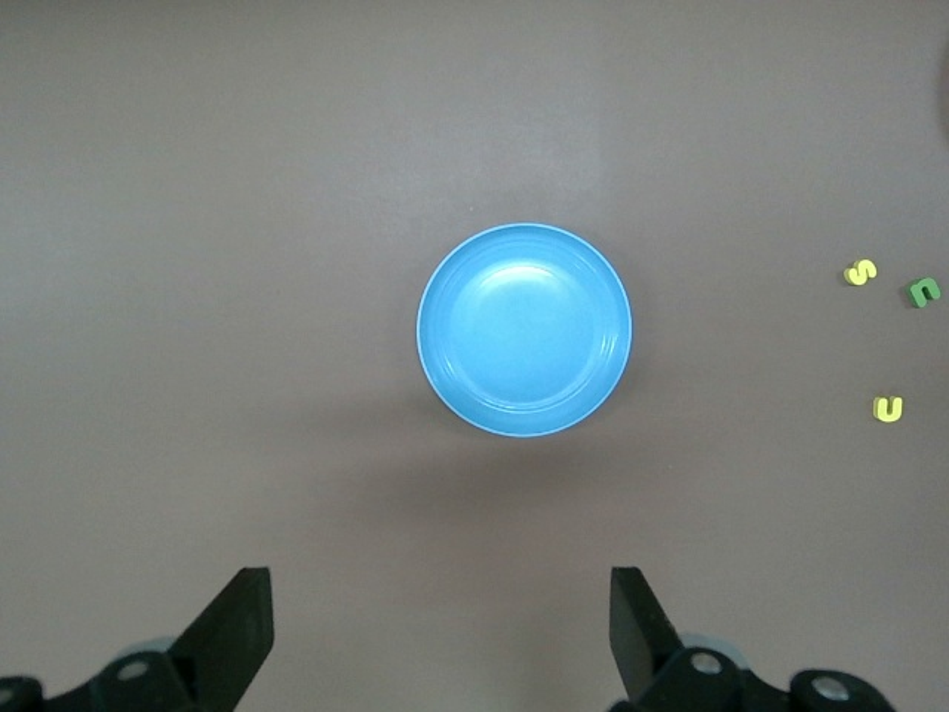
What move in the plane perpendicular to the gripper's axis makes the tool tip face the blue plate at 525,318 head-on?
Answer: Pointing the fingers straight at the blue plate at 525,318 calls for a shift of 5.3 cm right and 7.1 cm up.
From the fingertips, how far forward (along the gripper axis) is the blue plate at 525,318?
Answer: Only counting the approach direction, the blue plate at 525,318 is forward of the fingertip plane by 38.7 cm.
